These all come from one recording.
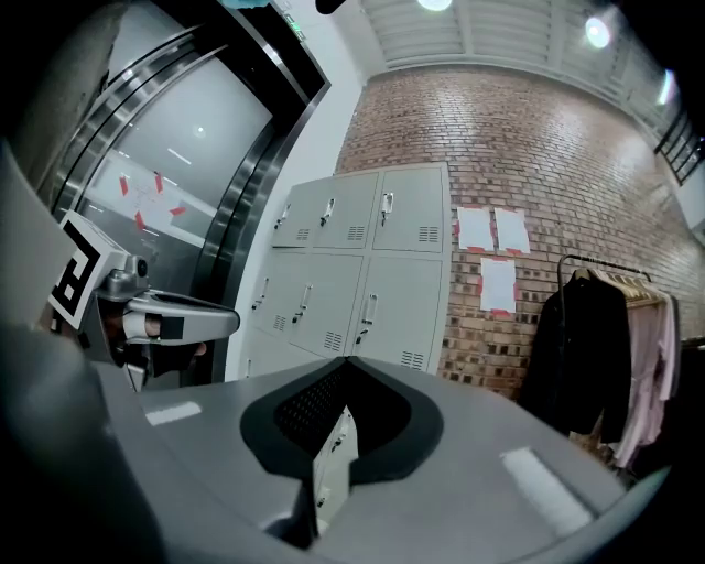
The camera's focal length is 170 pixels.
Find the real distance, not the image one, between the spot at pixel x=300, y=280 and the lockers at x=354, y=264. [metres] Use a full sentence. Going straight from the spot at pixel x=300, y=280 to the lockers at x=354, y=264 covers 0.279 m.
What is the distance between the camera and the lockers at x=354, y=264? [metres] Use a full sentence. The camera sees the lockers at x=354, y=264 at a depth of 0.674 m.
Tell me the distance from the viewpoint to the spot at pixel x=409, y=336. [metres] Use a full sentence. The spot at pixel x=409, y=336 has a depth from the camera of 0.509 m.
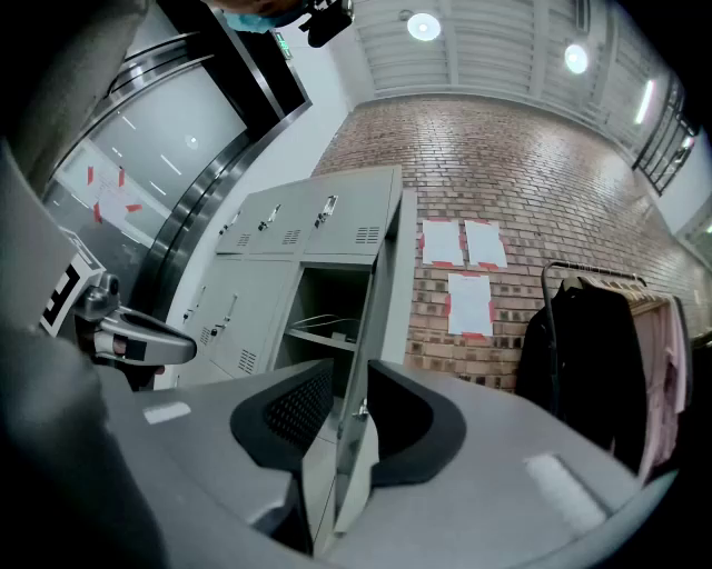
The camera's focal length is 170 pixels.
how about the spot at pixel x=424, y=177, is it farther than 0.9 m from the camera yes
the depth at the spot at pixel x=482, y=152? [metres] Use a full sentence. The range from the camera to the spot at pixel x=482, y=152 is 1.074 m.
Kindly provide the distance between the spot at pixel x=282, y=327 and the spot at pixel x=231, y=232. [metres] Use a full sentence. The segment joining the spot at pixel x=282, y=327 and the spot at pixel x=231, y=232 has a length of 0.687 m.
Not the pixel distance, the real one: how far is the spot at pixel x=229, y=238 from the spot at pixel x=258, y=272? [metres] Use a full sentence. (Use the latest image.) The straight-line distance between the spot at pixel x=229, y=238 and the spot at pixel x=258, y=272 is 0.407 m.
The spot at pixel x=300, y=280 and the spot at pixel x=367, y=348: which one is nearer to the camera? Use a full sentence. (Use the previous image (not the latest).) When the spot at pixel x=300, y=280 and the spot at pixel x=367, y=348 are compared by distance to the camera, the closer is the spot at pixel x=367, y=348.
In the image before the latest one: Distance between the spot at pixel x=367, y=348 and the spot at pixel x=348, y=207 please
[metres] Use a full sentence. Between the spot at pixel x=367, y=348 and the spot at pixel x=348, y=207, the distance is 0.632 m.
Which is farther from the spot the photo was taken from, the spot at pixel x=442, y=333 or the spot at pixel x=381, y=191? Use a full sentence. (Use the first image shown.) Seen from the camera, of the spot at pixel x=442, y=333 and the spot at pixel x=381, y=191 the further one is the spot at pixel x=381, y=191.
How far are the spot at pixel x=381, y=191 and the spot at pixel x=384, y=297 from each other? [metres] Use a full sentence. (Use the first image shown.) The vector from the spot at pixel x=381, y=191 to the spot at pixel x=384, y=297 has a length of 0.498 m.
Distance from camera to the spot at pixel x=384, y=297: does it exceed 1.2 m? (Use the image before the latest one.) no
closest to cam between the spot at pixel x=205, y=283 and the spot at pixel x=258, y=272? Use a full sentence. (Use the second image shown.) Depth-wise, of the spot at pixel x=205, y=283 and the spot at pixel x=258, y=272, the nearer is the spot at pixel x=258, y=272.
